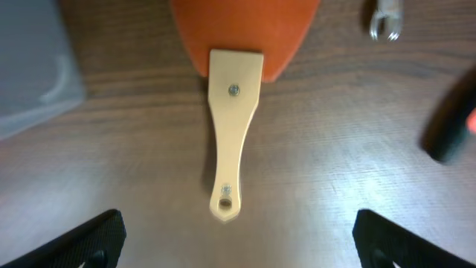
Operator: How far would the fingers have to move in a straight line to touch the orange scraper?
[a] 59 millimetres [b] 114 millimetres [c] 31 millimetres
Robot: b
